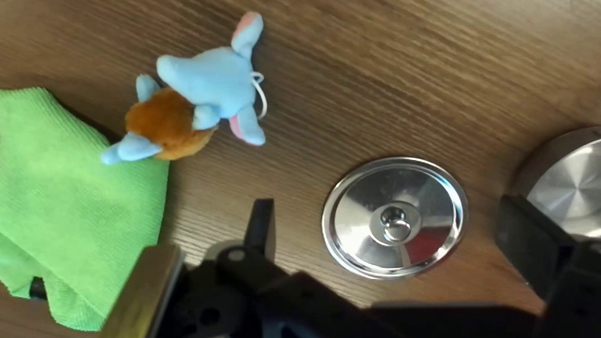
Question: How much distance separates the camera from the green cloth located at (x=73, y=199), in millimeters?
Answer: 249 millimetres.

Question: How much distance separates the camera from the blue-and-brown toy located at (x=212, y=82), in millimeters?
Answer: 217 millimetres.

Question: How much distance separates the camera from the lid located at (x=394, y=217), in millimeters?
Answer: 280 millimetres.

Question: How much distance separates the camera from point (x=590, y=45), in millimeters?
Answer: 230 millimetres.

